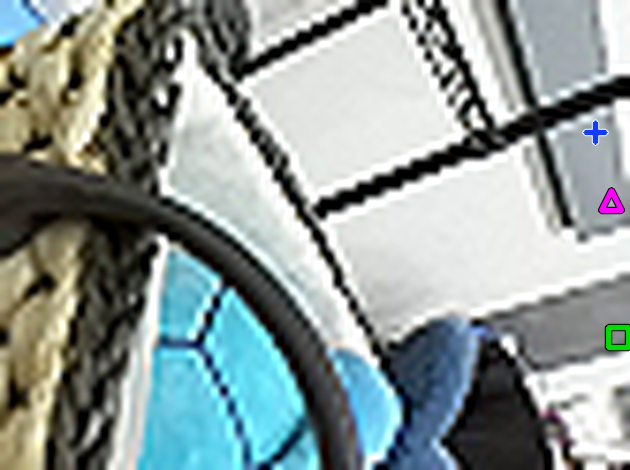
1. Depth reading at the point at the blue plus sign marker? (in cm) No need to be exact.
100
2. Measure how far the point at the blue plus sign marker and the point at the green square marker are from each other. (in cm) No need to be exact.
60
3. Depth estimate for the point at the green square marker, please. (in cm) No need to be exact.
144
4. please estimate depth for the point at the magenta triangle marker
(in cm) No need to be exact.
111
